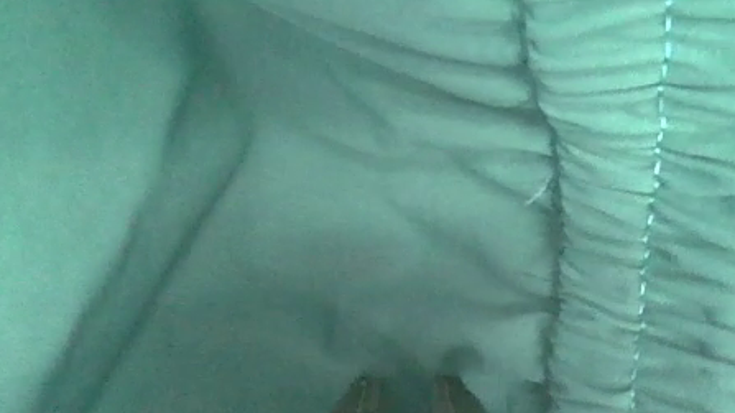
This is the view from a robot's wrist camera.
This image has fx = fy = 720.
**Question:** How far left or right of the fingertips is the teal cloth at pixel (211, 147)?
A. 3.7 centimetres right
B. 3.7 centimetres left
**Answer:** B. 3.7 centimetres left

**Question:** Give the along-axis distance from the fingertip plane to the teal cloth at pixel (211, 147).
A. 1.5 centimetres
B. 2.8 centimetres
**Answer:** B. 2.8 centimetres

